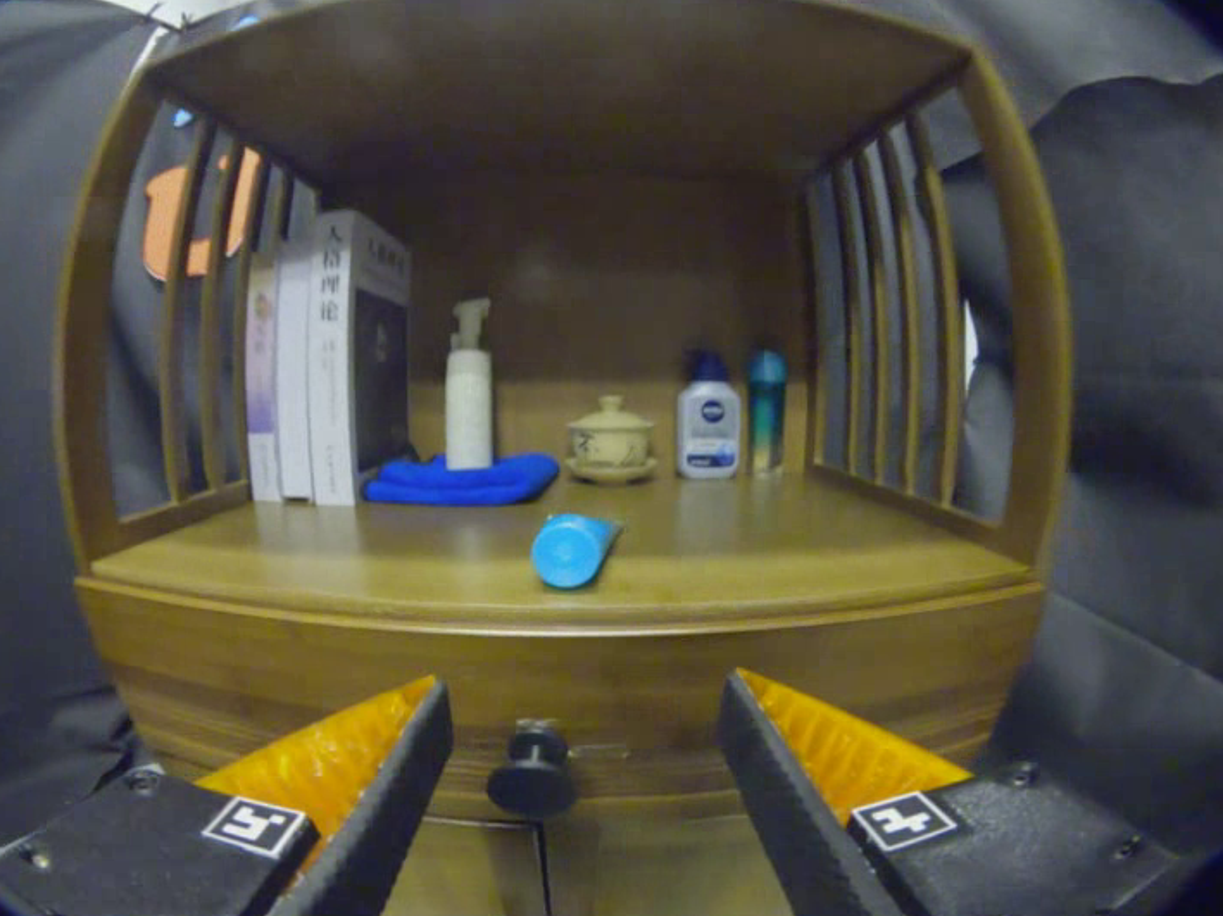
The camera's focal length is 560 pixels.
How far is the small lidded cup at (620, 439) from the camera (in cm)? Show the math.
Real size: about 9.3 cm
Endpoints: (568, 439), (652, 439)
Apparent size = 652 - 568 = 84 px
Depth = focal length * real size / apparent size = 560 * 9.3 / 84 = 62.0 cm
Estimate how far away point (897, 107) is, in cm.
29.0
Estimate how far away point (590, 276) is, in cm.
63.7
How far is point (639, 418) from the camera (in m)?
0.661
